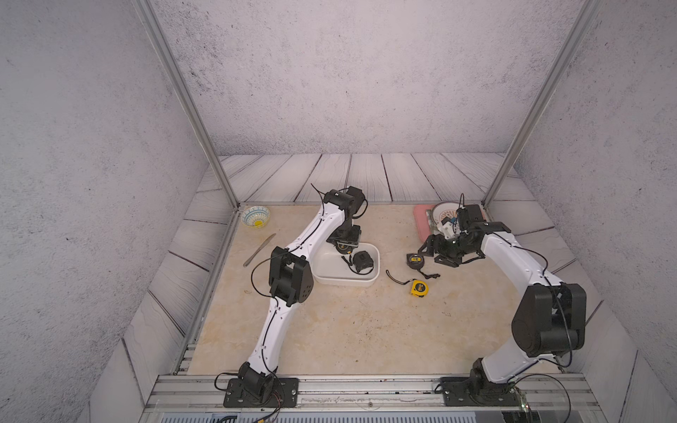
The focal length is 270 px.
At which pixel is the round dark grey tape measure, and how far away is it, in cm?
(415, 261), 99.3 cm
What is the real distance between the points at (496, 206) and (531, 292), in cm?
87.5
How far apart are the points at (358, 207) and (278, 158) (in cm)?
48.0
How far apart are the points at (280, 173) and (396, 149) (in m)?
0.51
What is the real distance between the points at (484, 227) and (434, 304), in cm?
38.9
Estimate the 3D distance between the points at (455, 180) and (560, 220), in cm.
43.0
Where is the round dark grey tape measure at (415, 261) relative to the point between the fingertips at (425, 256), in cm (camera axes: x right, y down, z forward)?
-0.4, 3.3, 11.0
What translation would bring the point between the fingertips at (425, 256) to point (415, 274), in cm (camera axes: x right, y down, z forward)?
-0.6, 8.0, 11.0
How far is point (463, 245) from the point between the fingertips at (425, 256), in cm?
16.7
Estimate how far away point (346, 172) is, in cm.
115.1
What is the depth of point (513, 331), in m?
0.51
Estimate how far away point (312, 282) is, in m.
0.65
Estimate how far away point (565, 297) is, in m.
0.48
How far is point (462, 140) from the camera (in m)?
1.04
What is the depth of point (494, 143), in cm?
104.9
